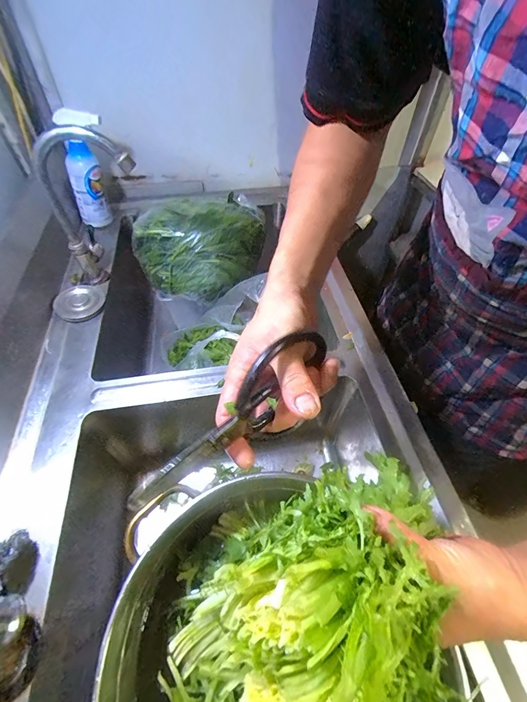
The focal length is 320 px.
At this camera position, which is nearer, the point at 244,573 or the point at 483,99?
the point at 244,573

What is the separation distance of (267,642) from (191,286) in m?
0.65

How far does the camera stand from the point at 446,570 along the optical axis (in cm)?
21.9

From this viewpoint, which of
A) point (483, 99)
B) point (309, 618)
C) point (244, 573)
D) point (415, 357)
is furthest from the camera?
point (415, 357)

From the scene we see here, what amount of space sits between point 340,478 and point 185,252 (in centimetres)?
57.8

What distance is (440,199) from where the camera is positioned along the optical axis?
40.7 centimetres

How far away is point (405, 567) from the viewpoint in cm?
20.8

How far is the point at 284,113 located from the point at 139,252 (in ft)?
1.59

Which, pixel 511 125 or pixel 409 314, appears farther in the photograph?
pixel 409 314

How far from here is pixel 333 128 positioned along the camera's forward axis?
36.4 cm

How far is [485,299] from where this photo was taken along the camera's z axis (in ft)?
1.29

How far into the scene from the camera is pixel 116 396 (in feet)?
1.58

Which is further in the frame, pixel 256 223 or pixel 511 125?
pixel 256 223

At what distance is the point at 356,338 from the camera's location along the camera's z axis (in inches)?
21.88

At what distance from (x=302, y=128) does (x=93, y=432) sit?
86.1cm

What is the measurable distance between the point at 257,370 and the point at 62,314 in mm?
468

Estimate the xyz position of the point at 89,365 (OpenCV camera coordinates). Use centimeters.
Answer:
(-29.2, 2.4, 53.8)

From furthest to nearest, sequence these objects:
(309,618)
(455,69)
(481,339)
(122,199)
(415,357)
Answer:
1. (122,199)
2. (415,357)
3. (481,339)
4. (455,69)
5. (309,618)

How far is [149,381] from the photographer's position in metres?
0.50

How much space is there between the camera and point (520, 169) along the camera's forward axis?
23.0 cm

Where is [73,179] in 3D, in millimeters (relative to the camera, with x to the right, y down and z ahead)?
(-391, -352, 662)

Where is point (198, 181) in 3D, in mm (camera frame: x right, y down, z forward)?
(-178, -463, 876)

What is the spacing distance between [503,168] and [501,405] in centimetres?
37.5
